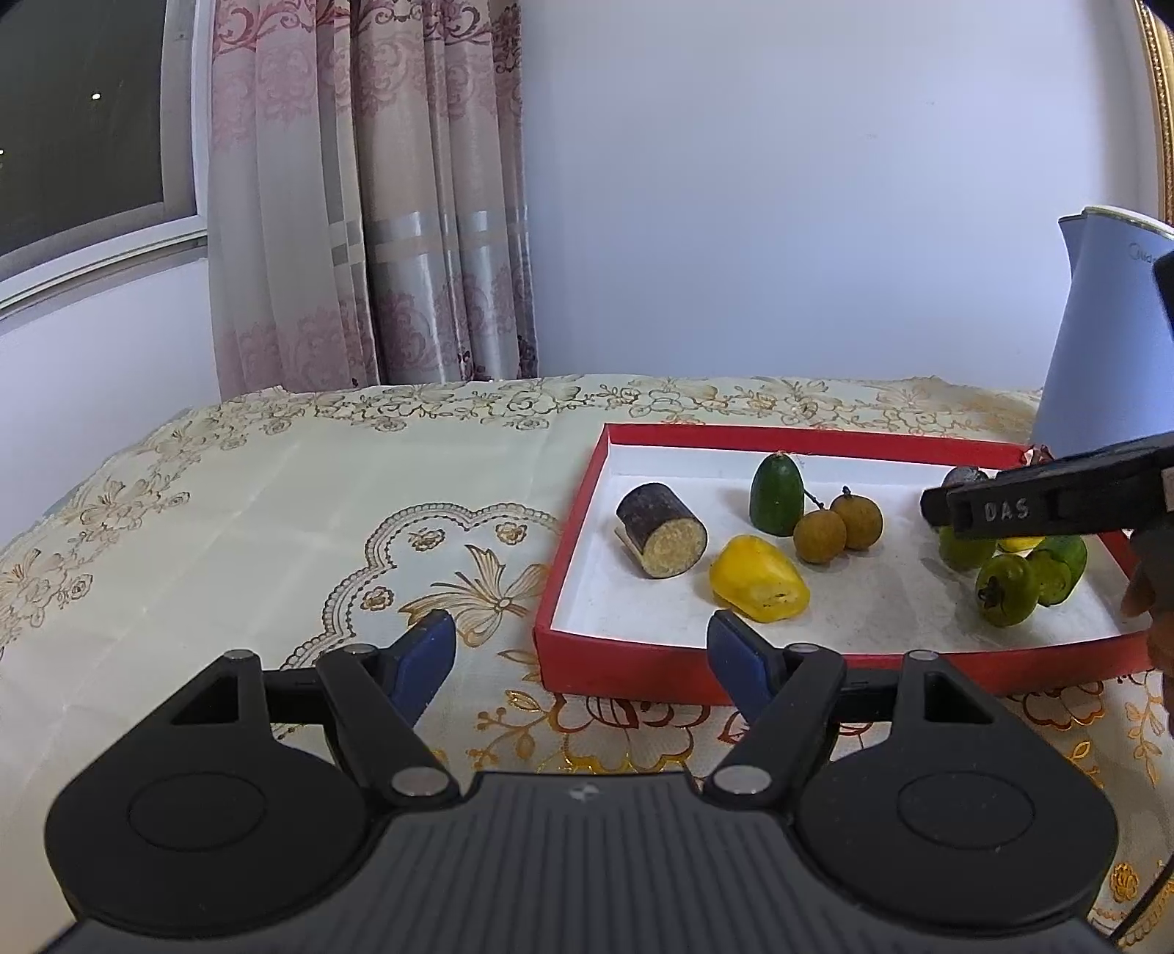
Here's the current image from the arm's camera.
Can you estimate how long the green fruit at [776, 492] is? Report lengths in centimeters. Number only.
4.3

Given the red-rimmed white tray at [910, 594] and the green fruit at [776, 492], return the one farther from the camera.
green fruit

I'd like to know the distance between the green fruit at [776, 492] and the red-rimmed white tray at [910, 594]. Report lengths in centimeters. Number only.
8.8

